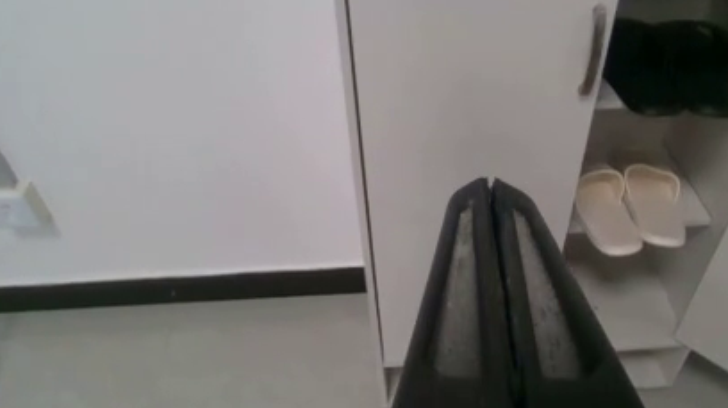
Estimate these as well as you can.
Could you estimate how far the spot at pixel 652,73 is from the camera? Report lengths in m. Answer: About 0.667 meters.
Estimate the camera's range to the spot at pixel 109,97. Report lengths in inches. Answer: About 35.6 inches.
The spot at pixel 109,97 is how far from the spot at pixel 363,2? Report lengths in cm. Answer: Somewhere around 53.9 centimeters.
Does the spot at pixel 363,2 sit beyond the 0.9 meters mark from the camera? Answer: Nope
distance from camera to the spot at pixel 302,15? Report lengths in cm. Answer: It's 81.3 centimeters away.
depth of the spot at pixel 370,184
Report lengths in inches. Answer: 24.9 inches.
